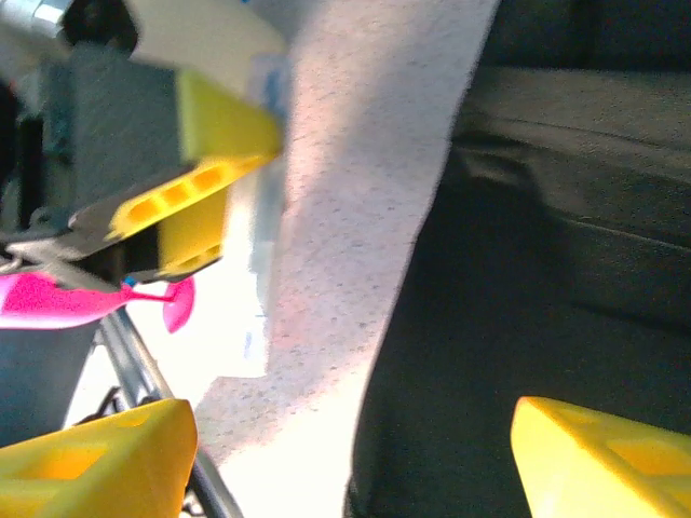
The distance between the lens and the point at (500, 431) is 17.0 cm.
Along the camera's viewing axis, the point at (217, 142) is 13.6 cm out.
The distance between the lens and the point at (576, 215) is 17.5 cm.
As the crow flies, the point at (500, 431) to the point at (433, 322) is 5.5 cm.
